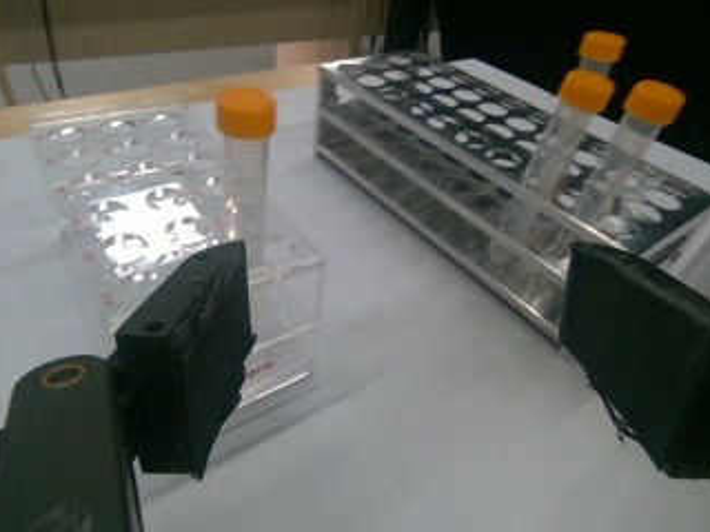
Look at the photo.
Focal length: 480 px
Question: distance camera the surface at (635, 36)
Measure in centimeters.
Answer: Somewhere near 101.7 cm.

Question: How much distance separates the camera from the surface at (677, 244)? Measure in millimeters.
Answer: It's roughly 255 mm from the lens.

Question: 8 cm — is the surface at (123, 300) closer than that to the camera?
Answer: Nope.

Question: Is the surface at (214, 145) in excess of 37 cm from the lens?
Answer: Nope.

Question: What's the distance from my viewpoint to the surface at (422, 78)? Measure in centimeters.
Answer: Maybe 33.8 cm.

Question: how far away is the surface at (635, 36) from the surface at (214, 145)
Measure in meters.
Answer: They're about 1.112 m apart.

